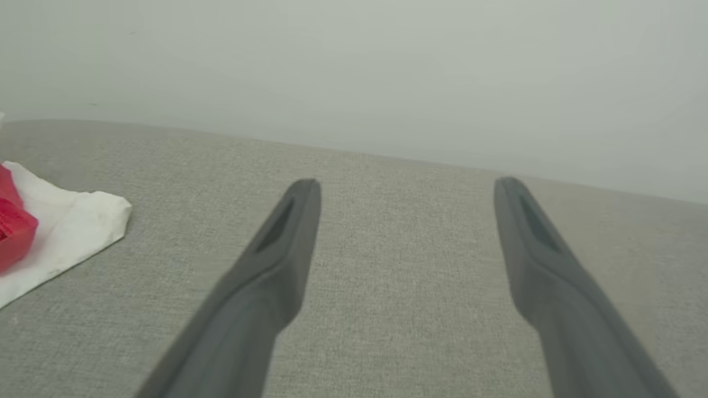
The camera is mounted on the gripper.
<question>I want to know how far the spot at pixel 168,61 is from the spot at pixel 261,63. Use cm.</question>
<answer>12.2 cm.</answer>
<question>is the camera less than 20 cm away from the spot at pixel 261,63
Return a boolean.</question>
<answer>False</answer>
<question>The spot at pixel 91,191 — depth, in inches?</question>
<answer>14.6 in.</answer>
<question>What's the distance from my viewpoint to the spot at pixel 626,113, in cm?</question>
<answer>58.8 cm.</answer>
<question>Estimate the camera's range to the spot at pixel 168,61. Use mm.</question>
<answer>605 mm.</answer>
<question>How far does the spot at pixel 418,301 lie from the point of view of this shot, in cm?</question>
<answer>29.8 cm.</answer>
